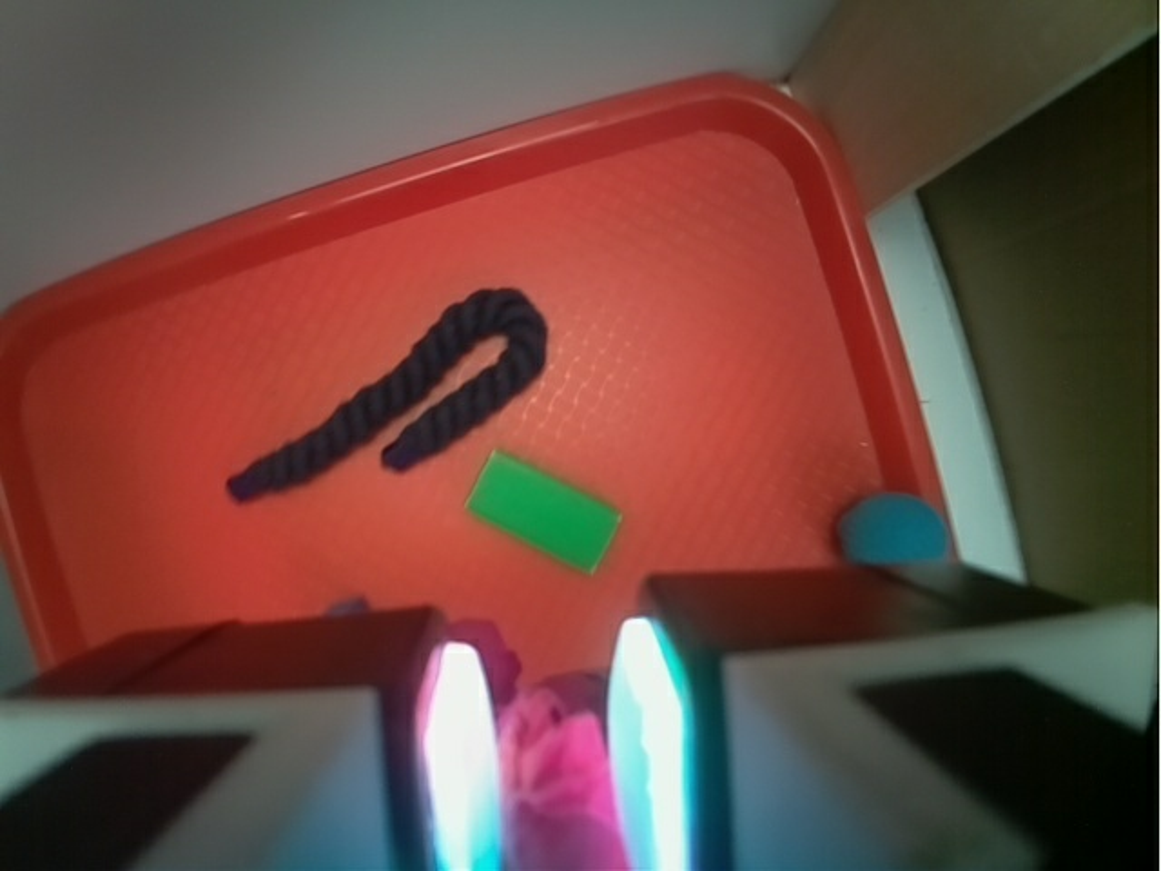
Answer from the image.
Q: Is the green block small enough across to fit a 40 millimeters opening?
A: yes
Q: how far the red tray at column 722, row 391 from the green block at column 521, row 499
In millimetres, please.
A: roughly 100 millimeters
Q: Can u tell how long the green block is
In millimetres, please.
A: roughly 59 millimeters
